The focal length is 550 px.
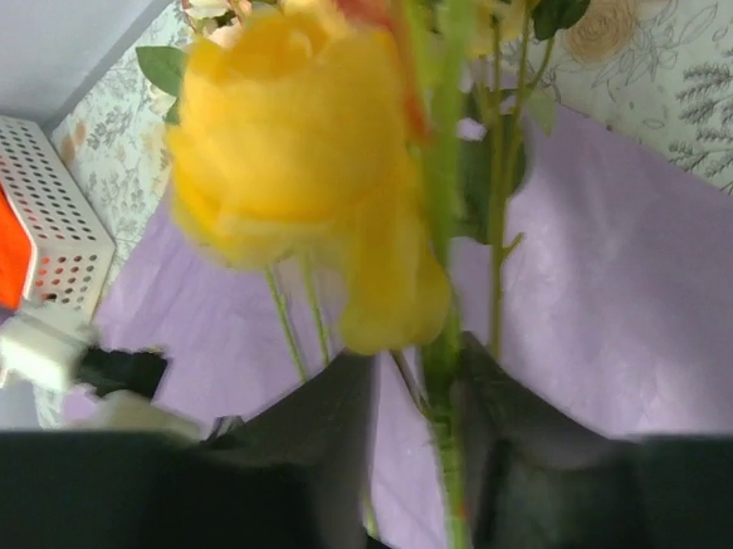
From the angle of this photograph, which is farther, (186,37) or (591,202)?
(186,37)

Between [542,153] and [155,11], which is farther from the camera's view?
[155,11]

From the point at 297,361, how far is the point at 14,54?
475mm

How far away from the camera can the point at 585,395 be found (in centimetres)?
28.6

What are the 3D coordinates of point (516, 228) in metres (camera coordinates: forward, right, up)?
(0.308, 0.087, 0.027)

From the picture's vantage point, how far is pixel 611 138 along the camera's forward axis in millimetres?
270

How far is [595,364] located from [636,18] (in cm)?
17.9

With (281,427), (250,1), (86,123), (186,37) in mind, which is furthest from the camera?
(86,123)

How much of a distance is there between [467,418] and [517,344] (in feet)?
0.703

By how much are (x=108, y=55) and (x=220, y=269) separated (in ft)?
1.003

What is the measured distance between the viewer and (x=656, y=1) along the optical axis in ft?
0.827

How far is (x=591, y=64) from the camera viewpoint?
27.5cm

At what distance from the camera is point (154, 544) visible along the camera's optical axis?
0.113 ft

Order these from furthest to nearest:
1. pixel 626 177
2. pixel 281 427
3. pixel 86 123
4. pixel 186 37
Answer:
pixel 86 123, pixel 186 37, pixel 626 177, pixel 281 427

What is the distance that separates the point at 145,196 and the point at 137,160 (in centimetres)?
4.1

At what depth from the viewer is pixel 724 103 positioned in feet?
0.769

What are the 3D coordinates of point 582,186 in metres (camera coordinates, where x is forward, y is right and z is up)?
(0.281, 0.116, 0.047)

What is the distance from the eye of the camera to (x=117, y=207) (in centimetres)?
62.3

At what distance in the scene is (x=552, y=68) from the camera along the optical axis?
289 millimetres

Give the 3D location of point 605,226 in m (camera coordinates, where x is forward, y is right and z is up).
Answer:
(0.274, 0.125, 0.025)

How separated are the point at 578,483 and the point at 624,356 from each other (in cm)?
25.9

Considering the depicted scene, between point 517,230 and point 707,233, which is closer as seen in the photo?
point 707,233

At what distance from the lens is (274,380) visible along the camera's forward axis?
17.93 inches
